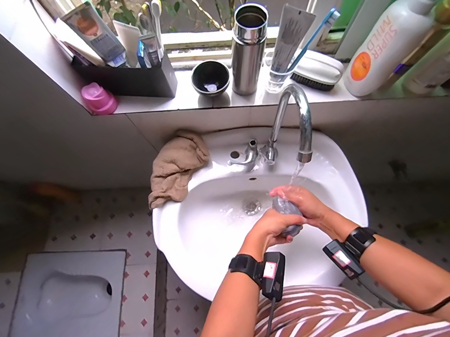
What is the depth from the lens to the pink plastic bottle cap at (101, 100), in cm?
48.8
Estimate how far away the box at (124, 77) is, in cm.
48.6
